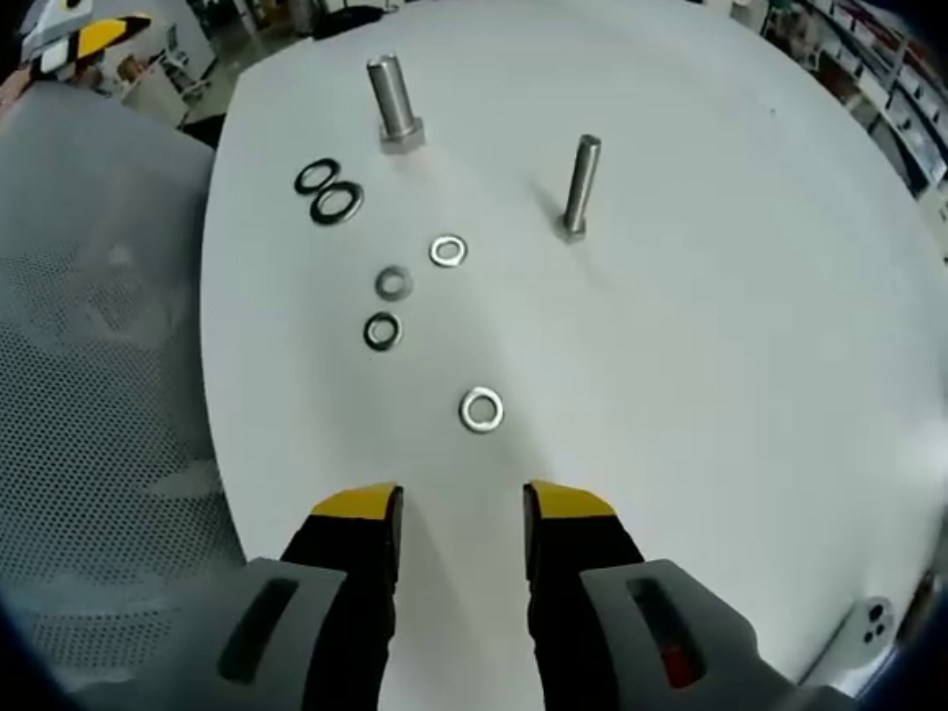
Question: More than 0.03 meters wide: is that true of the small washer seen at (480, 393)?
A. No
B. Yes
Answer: A. No

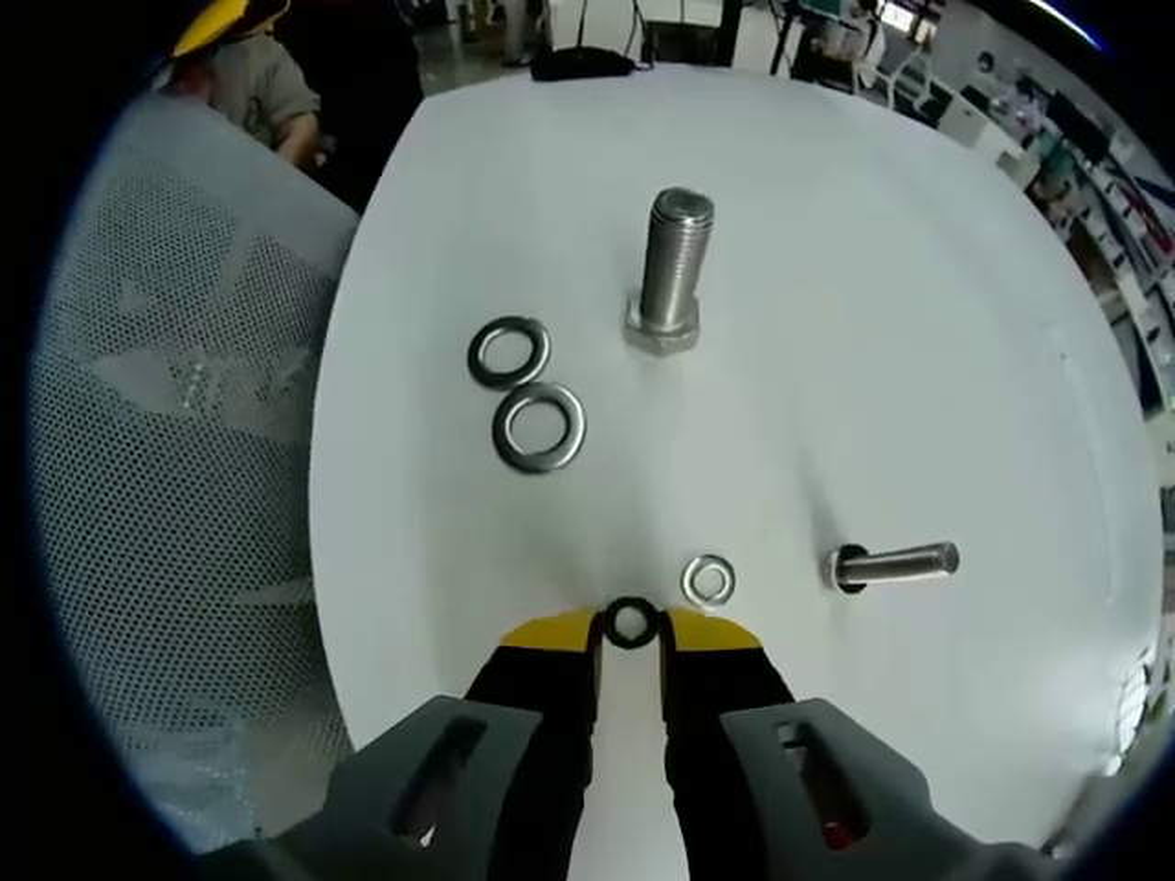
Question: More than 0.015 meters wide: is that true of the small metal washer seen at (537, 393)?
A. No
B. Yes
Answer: B. Yes

